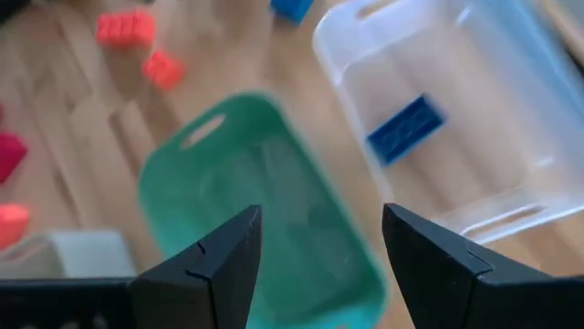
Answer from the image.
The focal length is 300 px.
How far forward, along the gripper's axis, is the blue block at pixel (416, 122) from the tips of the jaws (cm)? 16.0 centimetres.
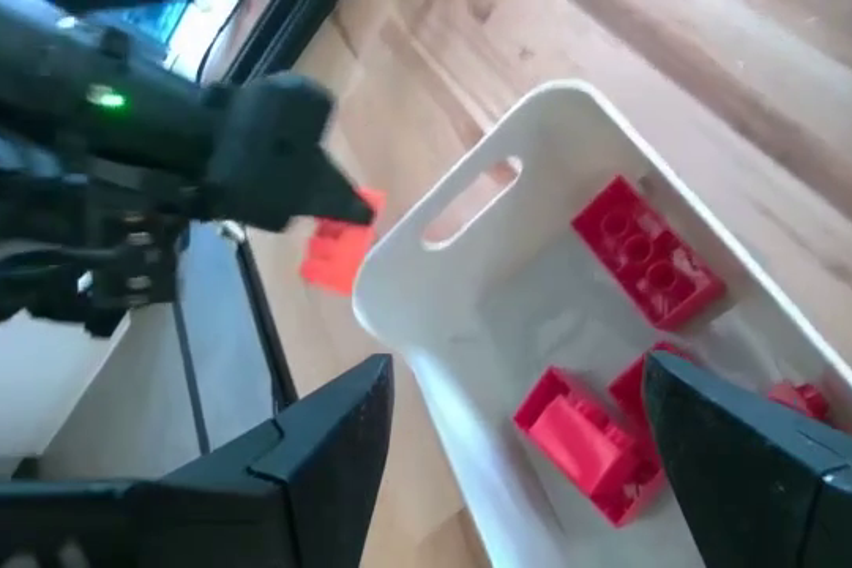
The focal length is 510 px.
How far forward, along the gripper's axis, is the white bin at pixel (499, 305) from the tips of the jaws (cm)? 16.4 centimetres.
